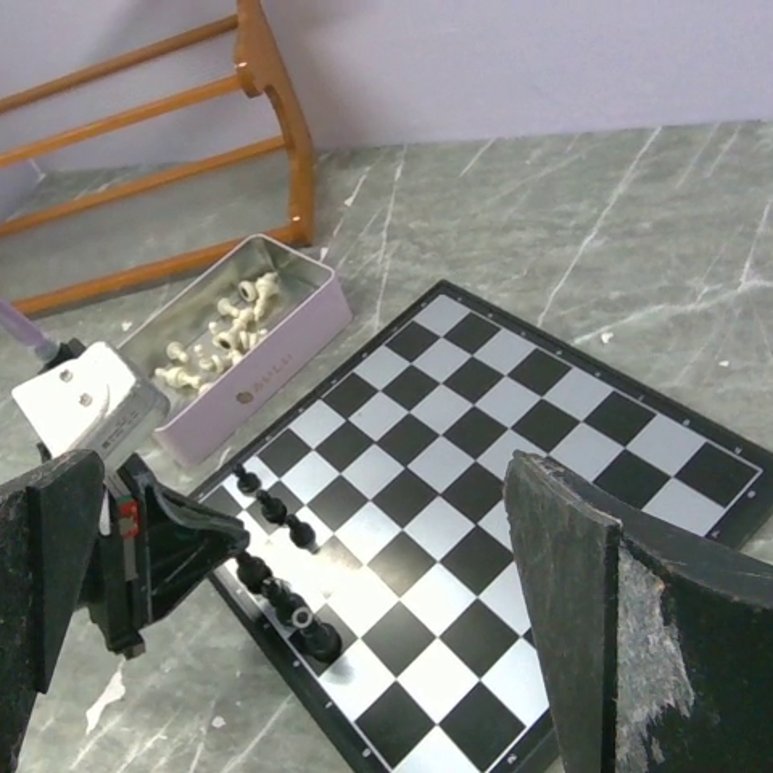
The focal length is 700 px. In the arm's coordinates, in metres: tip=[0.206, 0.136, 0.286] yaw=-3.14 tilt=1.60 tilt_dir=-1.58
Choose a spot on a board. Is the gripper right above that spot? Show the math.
Board: at (464, 390)
Where the gripper would land: (482, 767)
Offset right in the picture ~ 0.020 m, after correcting for the viewing angle (in raw pixels, the point is left of the landing spot)
Offset up in the picture ~ 0.234 m
Picture right, in the arm's axes = (cos(yaw), sin(yaw)) = (cos(-3.14), sin(-3.14)) = (-1.000, -0.002)
Picture up, in the arm's axes = (-sin(yaw), cos(yaw)) = (0.002, -1.000)
Move = offset right * picture right + offset up * picture up = 0.020 * (-1.000, -0.002) + 0.234 * (0.002, -1.000) = (-0.020, -0.234) m
New position = tip + move = (0.206, 0.136) + (-0.020, -0.234) = (0.186, -0.098) m
Distance to move = sqrt((-0.020)**2 + (-0.234)**2) = 0.235 m
Lined up (within 0.02 m)? 0.235 >= 0.02, so no
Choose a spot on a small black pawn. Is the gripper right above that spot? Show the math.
Small black pawn: at (247, 482)
Where the gripper would land: (482, 767)
Offset right in the picture ~ -0.136 m
Offset up in the picture ~ 0.186 m
Picture right, in the arm's axes = (cos(yaw), sin(yaw)) = (cos(-3.14), sin(-3.14)) = (-1.000, -0.002)
Picture up, in the arm's axes = (-sin(yaw), cos(yaw)) = (0.002, -1.000)
Move = offset right * picture right + offset up * picture up = -0.136 * (-1.000, -0.002) + 0.186 * (0.002, -1.000) = (0.136, -0.186) m
New position = tip + move = (0.206, 0.136) + (0.136, -0.186) = (0.342, -0.050) m
Distance to move = sqrt(0.136**2 + (-0.186)**2) = 0.230 m
Lined up (within 0.02 m)? 0.230 >= 0.02, so no
